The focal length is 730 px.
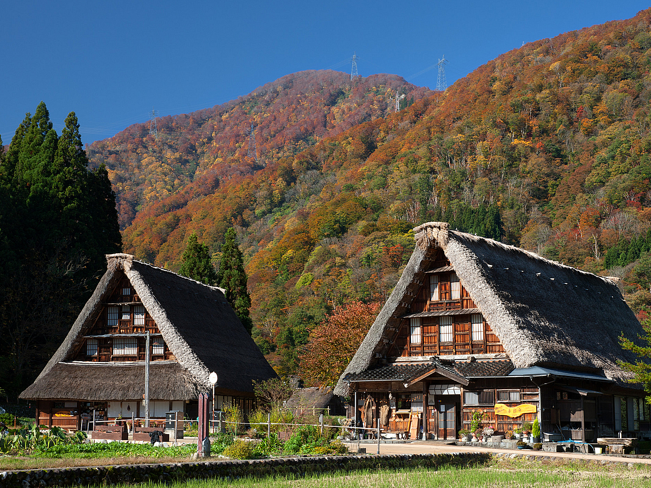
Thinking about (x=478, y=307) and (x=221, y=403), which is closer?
(x=478, y=307)

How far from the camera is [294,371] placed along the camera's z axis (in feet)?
183

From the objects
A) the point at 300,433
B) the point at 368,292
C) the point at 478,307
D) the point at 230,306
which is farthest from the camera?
the point at 368,292

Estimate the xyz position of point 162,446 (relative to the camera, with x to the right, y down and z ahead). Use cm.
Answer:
(-451, 561, 2031)

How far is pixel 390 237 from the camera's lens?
2721 inches

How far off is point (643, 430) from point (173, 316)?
2054 centimetres

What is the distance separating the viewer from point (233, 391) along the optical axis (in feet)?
105

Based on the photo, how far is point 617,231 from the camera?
65.0 m

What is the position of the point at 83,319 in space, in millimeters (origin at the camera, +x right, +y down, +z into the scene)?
(-10657, 3348, 32376)

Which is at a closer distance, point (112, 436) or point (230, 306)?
point (112, 436)

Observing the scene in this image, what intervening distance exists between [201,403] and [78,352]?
57.4 feet

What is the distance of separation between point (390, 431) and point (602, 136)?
61217 mm

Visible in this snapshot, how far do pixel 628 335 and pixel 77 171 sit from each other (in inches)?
1246

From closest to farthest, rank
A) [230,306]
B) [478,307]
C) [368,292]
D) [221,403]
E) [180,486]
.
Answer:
[180,486]
[478,307]
[221,403]
[230,306]
[368,292]

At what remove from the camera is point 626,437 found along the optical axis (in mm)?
28953

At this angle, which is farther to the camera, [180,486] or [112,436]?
[112,436]

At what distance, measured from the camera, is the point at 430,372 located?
26322mm

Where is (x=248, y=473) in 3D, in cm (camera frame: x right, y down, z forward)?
(-159, 474, 1509)

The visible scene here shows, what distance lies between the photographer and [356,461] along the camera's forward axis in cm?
1700

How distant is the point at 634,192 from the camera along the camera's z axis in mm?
68844

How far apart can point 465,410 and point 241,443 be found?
12.1 m

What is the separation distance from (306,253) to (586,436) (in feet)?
167

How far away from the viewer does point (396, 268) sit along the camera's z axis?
63.8 meters
